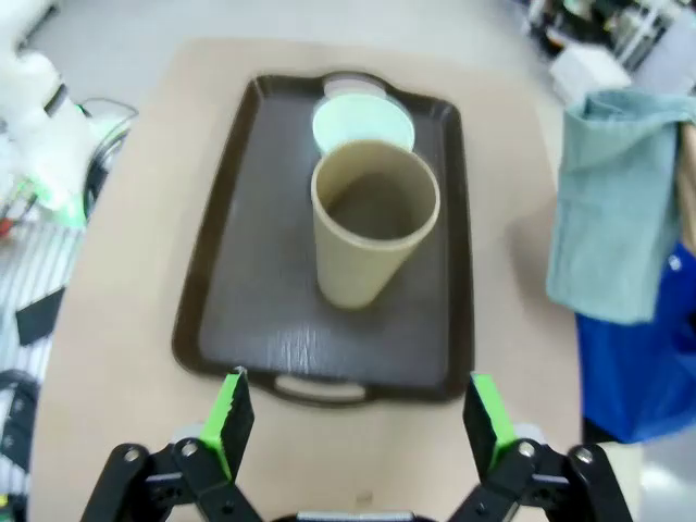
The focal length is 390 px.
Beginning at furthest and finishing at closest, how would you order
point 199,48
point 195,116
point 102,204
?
point 199,48
point 195,116
point 102,204

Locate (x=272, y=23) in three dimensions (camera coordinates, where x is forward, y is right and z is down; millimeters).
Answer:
(1913, -455, -1402)

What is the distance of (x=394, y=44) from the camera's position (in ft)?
6.380

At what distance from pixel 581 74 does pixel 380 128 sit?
1.976 metres

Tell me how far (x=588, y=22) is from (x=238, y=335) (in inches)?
104.79

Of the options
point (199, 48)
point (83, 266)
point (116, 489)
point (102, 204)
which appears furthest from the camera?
point (199, 48)

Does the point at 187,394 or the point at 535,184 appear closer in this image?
the point at 187,394

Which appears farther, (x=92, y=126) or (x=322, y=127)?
(x=92, y=126)

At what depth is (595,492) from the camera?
7.0 centimetres

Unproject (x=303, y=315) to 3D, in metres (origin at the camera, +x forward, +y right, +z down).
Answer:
(0.386, -0.048, 0.045)

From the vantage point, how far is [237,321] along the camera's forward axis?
0.377 metres

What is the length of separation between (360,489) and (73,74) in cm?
244.1

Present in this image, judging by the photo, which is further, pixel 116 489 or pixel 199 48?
pixel 199 48

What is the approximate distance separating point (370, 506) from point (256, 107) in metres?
0.486

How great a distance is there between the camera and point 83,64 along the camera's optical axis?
65.90 inches

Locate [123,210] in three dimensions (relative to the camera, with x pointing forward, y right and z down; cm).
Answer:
(41.4, -27.3, -7.1)

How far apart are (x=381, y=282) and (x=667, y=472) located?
1.873 metres

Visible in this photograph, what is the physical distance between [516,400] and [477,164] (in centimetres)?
30.4

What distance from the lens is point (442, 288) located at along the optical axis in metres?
0.417

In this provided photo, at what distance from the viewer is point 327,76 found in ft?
1.616

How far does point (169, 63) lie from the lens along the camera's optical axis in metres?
0.517

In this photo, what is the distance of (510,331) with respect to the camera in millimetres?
410

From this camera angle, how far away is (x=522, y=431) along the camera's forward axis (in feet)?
0.340
